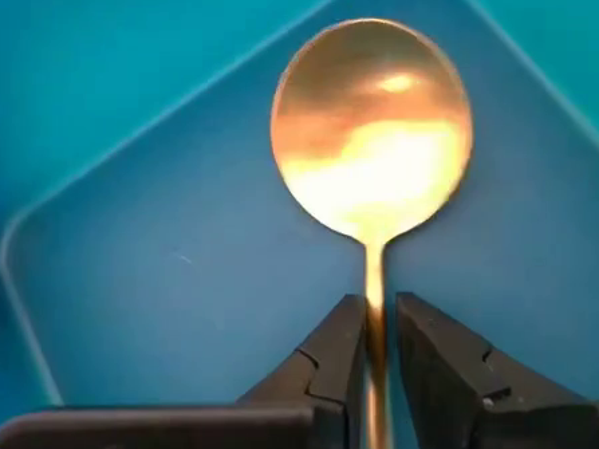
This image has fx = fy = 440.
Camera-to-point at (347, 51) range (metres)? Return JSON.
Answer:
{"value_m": 0.12}
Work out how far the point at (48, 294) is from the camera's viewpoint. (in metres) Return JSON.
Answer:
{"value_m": 0.14}
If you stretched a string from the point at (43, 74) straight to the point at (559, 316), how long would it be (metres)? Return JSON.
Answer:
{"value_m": 0.14}
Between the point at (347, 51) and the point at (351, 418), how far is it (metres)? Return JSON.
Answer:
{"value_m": 0.09}
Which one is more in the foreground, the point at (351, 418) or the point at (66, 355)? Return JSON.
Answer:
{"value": "point at (351, 418)"}
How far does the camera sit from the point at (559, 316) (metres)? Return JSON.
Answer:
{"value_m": 0.10}
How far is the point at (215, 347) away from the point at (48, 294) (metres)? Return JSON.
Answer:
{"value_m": 0.06}
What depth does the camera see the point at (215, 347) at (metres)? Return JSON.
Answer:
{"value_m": 0.12}
